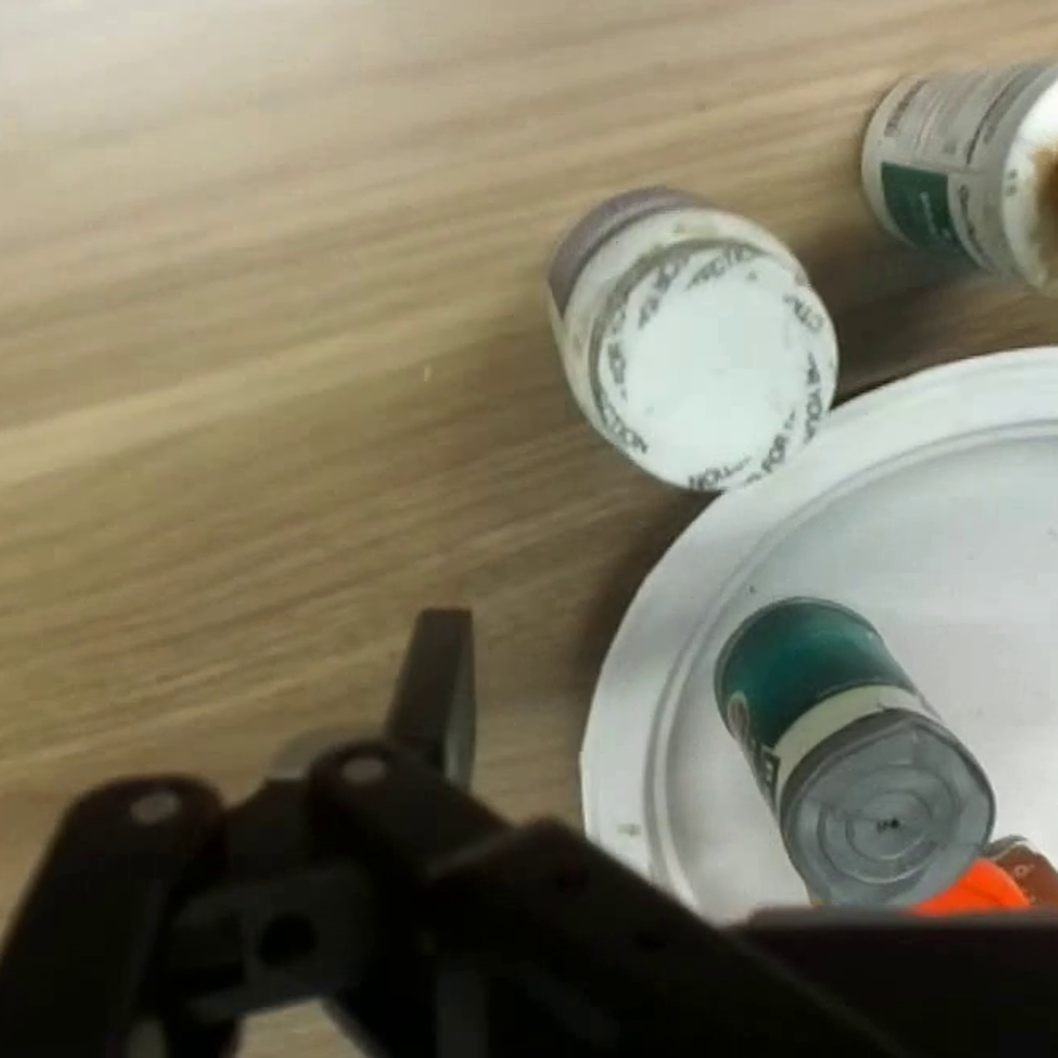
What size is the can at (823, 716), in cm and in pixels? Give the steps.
Real size ≈ 7.5 cm
Opposite edges: (758, 611), (935, 894)
Size in pixels = √((935 − 758)² + (894 − 611)²) = 334 px
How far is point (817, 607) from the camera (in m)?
0.29
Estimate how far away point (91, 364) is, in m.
0.27
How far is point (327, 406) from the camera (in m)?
0.27
